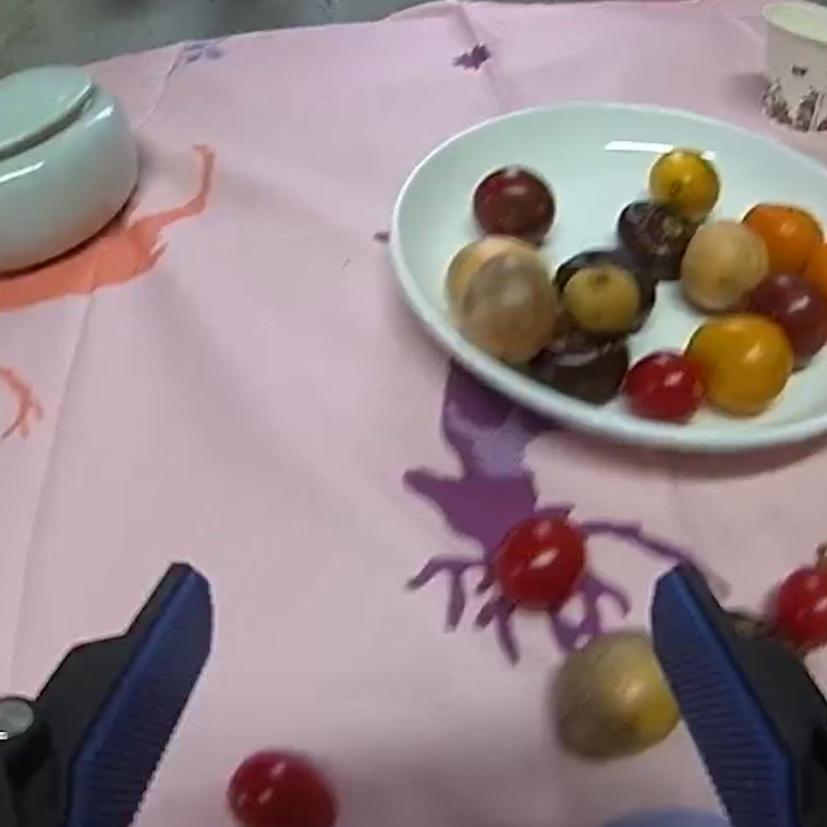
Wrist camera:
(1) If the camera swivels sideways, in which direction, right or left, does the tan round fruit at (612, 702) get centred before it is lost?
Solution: right
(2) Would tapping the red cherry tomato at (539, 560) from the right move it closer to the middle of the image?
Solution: yes
